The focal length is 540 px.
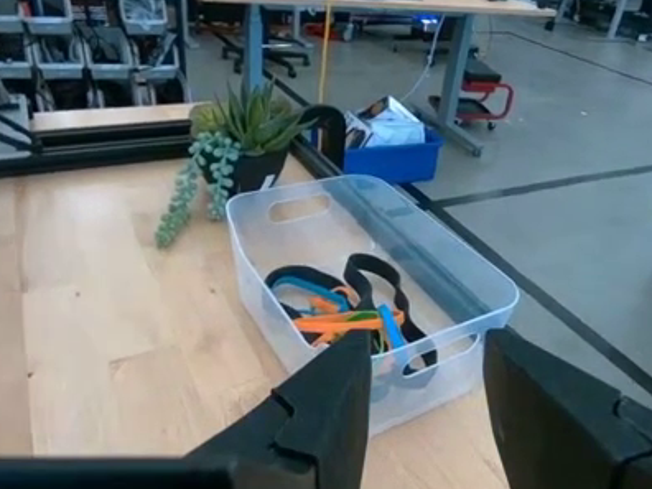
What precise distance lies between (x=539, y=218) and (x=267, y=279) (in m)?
2.146

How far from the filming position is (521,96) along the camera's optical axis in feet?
12.639

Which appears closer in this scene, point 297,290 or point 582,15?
point 297,290

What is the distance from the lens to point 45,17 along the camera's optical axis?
1.948 meters

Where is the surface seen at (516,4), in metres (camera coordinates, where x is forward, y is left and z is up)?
(2.644, -0.966, 1.218)

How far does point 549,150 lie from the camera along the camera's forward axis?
2995mm

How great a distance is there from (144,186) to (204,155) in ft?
0.307

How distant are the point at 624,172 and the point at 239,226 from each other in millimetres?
2970

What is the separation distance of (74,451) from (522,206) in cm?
236.5

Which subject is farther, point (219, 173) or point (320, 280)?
point (219, 173)

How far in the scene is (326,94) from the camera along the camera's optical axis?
10.965 feet

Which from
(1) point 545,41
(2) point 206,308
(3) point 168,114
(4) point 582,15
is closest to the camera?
(2) point 206,308

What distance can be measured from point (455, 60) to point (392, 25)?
7.571 ft

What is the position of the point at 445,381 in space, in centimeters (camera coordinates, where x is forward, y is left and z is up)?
(32.4, -7.5, -8.5)

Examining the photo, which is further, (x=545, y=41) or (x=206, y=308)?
(x=545, y=41)

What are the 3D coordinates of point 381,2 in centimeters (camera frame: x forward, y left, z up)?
(229.9, -24.1, 103.9)

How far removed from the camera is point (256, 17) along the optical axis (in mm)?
2277

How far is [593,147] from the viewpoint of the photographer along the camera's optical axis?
121.72 inches

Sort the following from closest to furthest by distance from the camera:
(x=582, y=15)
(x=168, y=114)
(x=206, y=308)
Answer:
(x=206, y=308) < (x=168, y=114) < (x=582, y=15)

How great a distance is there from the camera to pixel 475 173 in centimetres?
267.3

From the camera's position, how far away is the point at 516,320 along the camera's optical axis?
67.66 inches

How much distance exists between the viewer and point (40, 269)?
45.4cm

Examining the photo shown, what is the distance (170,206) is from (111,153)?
0.145 meters
